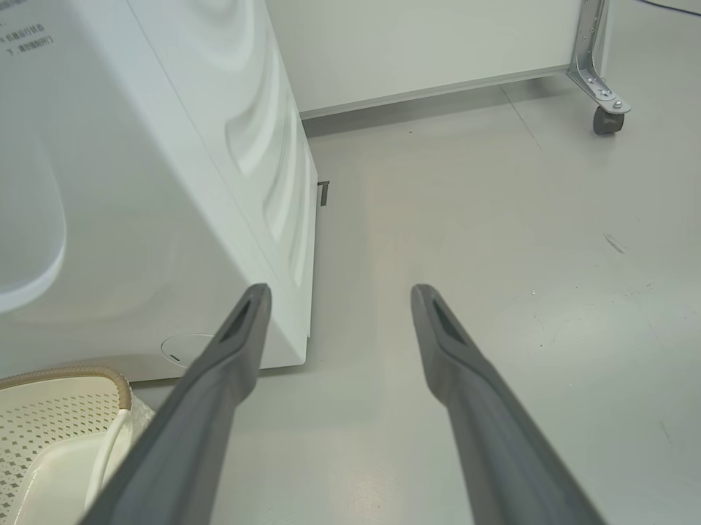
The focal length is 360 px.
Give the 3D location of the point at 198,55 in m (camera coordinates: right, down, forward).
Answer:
(-0.130, -0.176, 0.304)

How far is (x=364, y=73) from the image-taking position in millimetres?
798

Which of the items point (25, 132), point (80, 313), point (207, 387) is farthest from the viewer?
point (80, 313)

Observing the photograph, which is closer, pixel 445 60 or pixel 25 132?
pixel 25 132

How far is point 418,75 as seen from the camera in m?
0.81

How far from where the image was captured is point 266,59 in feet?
1.76

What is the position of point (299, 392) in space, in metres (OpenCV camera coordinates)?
(-0.074, 0.179, 0.479)

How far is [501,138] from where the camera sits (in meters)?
0.80

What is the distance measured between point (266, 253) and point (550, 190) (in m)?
0.53

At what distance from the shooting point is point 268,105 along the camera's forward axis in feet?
1.66

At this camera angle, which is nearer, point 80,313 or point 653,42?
point 80,313

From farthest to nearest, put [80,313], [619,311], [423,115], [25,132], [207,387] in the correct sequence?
[423,115] > [619,311] > [80,313] > [25,132] > [207,387]

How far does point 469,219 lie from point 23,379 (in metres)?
0.68

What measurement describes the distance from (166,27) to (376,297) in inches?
16.63

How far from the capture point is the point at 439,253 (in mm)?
612

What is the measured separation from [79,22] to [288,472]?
446 millimetres

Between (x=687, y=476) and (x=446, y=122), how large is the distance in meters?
0.76

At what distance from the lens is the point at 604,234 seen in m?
0.58

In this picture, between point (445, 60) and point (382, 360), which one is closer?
point (382, 360)

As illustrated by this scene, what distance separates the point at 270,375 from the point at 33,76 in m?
0.42

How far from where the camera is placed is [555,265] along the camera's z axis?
555 millimetres

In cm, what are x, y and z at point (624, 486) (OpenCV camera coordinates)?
(27.5, 22.5, 35.3)

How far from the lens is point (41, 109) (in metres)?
0.20
